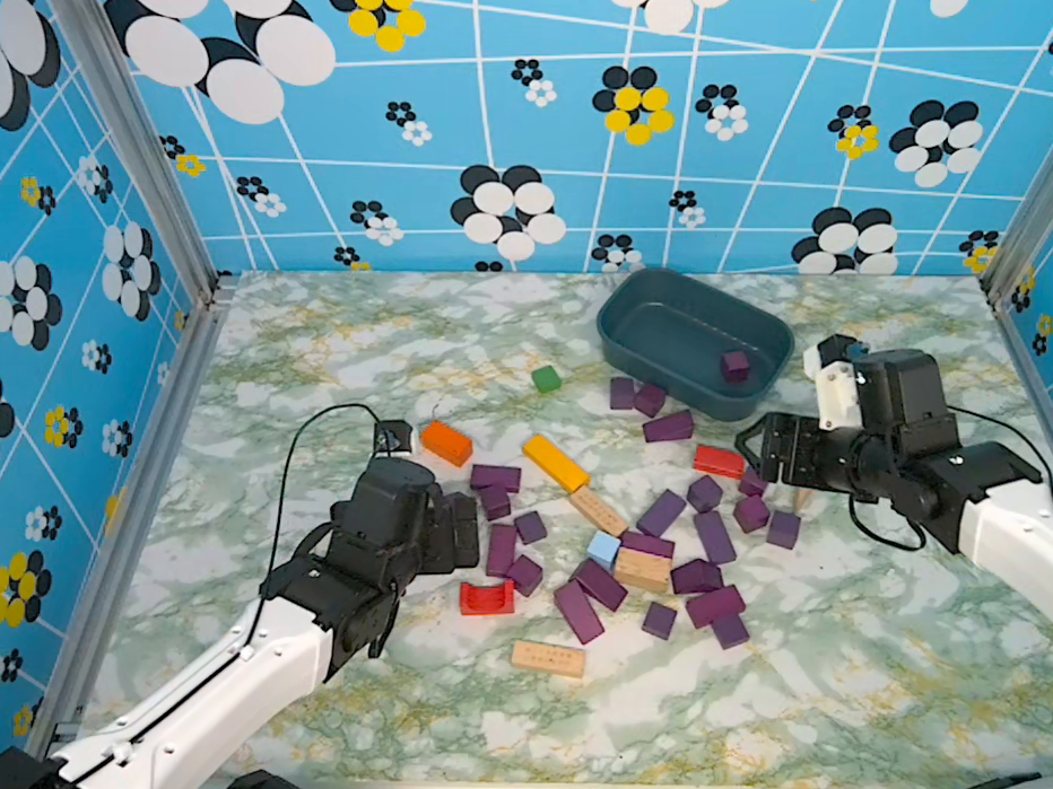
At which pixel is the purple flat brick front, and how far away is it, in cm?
(703, 607), 91.7 cm
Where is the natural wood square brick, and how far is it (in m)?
(634, 569), 0.918 m
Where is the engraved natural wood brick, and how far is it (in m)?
(593, 509), 0.976 m
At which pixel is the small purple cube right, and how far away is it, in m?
(729, 630), 0.894 m
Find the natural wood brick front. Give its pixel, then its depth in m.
(536, 655), 0.871 m
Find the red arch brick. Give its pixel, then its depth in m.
(473, 601), 0.898 m
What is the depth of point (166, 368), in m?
1.185
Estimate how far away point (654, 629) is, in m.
0.894
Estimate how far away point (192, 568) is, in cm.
94.8
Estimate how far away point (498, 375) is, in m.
1.123
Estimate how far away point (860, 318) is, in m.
1.190
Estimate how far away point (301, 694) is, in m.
0.573
